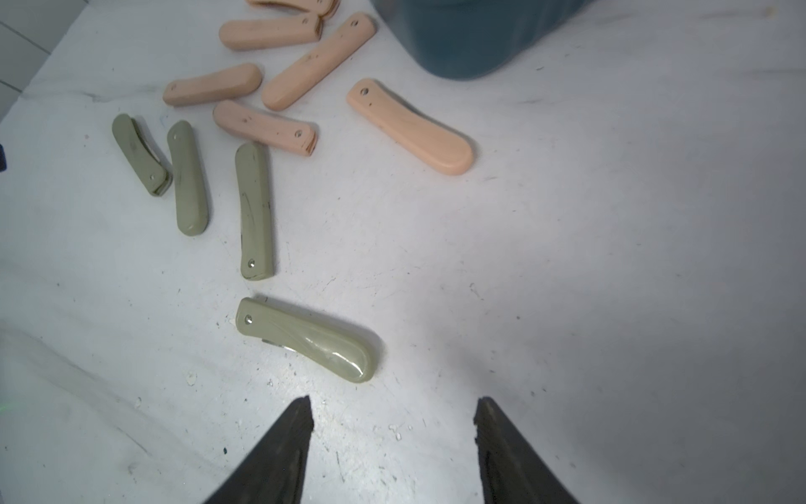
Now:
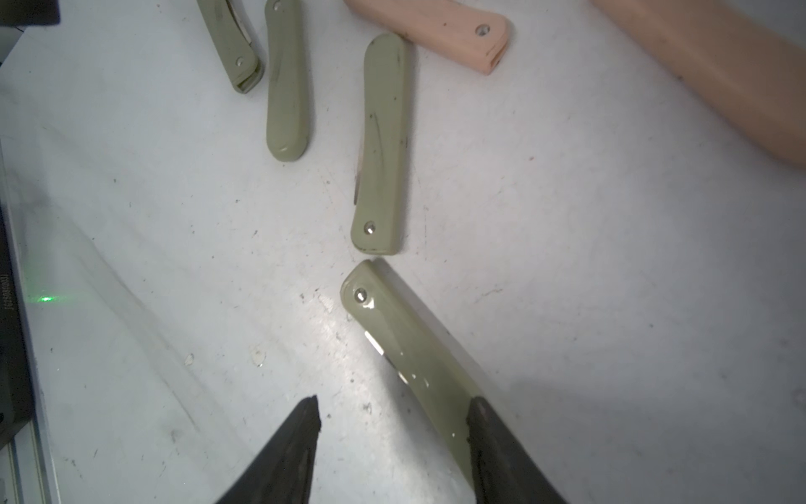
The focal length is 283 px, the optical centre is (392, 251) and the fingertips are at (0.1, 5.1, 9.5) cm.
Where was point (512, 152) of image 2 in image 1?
[328, 197]
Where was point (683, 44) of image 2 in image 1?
[389, 127]
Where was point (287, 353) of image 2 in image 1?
[211, 368]
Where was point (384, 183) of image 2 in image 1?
[256, 233]
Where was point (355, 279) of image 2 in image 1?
[242, 310]
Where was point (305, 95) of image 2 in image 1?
[202, 189]
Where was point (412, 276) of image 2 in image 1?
[285, 287]
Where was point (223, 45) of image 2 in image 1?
[139, 167]
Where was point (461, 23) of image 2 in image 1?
[286, 131]
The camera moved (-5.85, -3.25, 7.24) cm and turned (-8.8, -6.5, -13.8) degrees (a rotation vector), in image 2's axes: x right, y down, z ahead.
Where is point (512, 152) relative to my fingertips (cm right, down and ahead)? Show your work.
In image 1: (328, 197)
Lens distortion: small
Corrected for the turn = (328, 197) rotated by (8.8, 6.5, 13.8) degrees = (379, 141)
Shift in x = 379 - 512 = -133 px
Pixels from centre = 379 - 392 = -13 px
Depth = (focal length * move right - pixels from centre * move ahead) / shift = (283 * (-5.85) - (-13) * 7.24) / (-133) = (-1655.55 - (-94.12)) / (-133) = -1561.43 / (-133) = 11.7 cm
Right of the camera: about 5.0 cm
Down from the camera: about -3.9 cm
From the fingertips = (right, down, depth) - fingertips = (5.0, -3.9, 11.7) - (0.1, 5.1, 9.5) = (4.9, -9.0, 2.2) cm
Would the fingertips close on that exact spot? no
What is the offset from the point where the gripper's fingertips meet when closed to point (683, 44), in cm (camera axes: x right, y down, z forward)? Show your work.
In image 1: (389, 127)
Lens distortion: small
Corrected for the turn = (389, 127) rotated by (8.8, 6.5, 13.8) degrees = (460, 77)
Shift in x = 460 - 683 = -223 px
Pixels from centre = 460 - 392 = 68 px
Depth = (focal length * move right - pixels from centre * move ahead) / shift = (283 * (-5.85) - 68 * 7.24) / (-223) = (-1655.55 - 492.32) / (-223) = -2147.87 / (-223) = 9.6 cm
Right of the camera: about 10.0 cm
Down from the camera: about -6.6 cm
From the fingertips = (right, down, depth) - fingertips = (10.0, -6.6, 9.6) - (0.1, 5.1, 9.5) = (9.9, -11.7, 0.1) cm
Would the fingertips close on that exact spot? no
